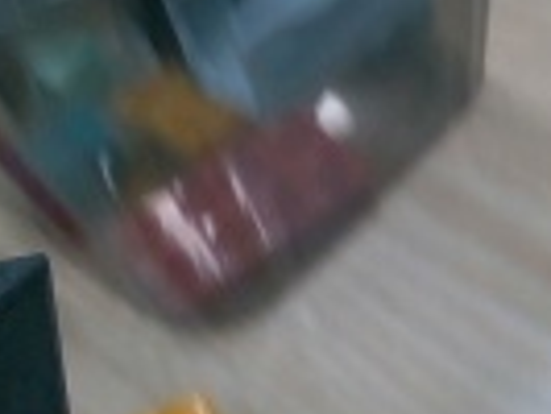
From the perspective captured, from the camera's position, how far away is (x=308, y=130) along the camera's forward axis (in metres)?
0.201

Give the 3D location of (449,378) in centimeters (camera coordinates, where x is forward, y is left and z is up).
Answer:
(21.4, -4.2, -4.2)

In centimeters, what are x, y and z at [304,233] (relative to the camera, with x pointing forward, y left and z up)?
(22.7, -0.8, -0.7)

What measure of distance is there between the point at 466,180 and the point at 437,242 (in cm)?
2.2

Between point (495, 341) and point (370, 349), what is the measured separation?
0.031 metres

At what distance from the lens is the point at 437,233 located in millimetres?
239

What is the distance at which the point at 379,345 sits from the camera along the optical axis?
22.4 centimetres

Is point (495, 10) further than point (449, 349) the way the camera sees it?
Yes

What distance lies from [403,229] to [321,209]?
1.13 inches

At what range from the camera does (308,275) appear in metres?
0.241

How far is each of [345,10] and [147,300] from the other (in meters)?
0.120

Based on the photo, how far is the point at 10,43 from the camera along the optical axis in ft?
0.411

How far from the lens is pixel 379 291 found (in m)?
0.233

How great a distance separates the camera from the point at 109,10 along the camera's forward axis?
5.08 inches

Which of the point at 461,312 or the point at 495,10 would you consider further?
the point at 495,10

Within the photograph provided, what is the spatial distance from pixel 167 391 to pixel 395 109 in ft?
0.297

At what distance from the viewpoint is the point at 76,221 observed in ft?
0.624

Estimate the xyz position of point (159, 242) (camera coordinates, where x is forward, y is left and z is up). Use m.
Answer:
(0.199, 0.024, -0.008)

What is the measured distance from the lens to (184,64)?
142mm

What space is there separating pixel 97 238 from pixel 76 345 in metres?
0.058
